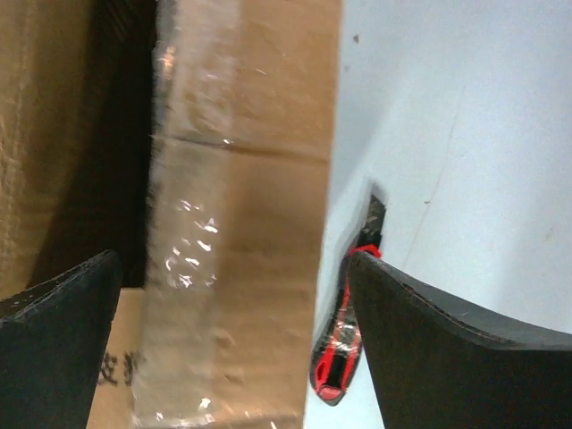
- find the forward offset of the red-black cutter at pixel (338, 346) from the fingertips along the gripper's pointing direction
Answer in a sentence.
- The red-black cutter at pixel (338, 346) is 45 mm ahead.
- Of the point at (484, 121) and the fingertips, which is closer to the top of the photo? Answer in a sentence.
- The point at (484, 121) is nearer the top of the photo than the fingertips.
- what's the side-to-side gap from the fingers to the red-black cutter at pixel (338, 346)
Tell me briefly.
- Roughly 93 mm right.
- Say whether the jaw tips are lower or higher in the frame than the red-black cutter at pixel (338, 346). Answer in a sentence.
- In the frame, the jaw tips appear higher than the red-black cutter at pixel (338, 346).
